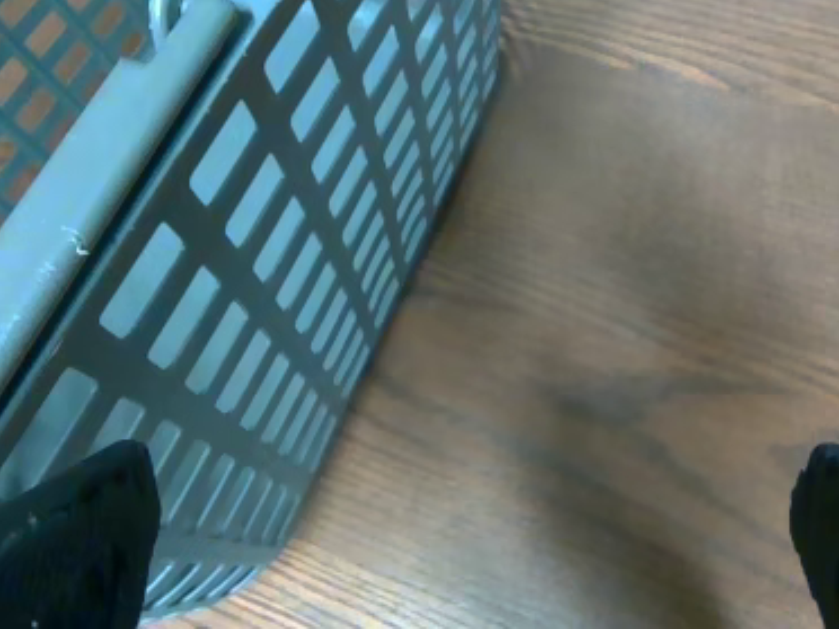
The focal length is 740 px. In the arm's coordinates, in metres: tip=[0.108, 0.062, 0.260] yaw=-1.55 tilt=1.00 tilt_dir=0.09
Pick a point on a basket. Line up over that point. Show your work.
Basket: pixel (82, 246)
Where the gripper would land: (528, 606)
Error right in the image ≈ -0.062 m
Error up in the image ≈ 0.036 m
Image right, in the arm's axes = (cos(yaw), sin(yaw)) = (cos(-1.55), sin(-1.55)) = (0.021, -1.000)
Image up, in the arm's axes = (-sin(yaw), cos(yaw)) = (1.000, 0.021)
Move = error right × image right + error up × image up = -0.062 × (0.021, -1.000) + 0.036 × (1.000, 0.021) = (0.035, 0.063) m
Target = tip + move = (0.108, 0.062) + (0.035, 0.063) = (0.143, 0.125) m
Length of the move = √(0.035² + 0.063²) = 0.072 m
Lined up already (within 0.02 m)? 0.072 ≥ 0.02, so no
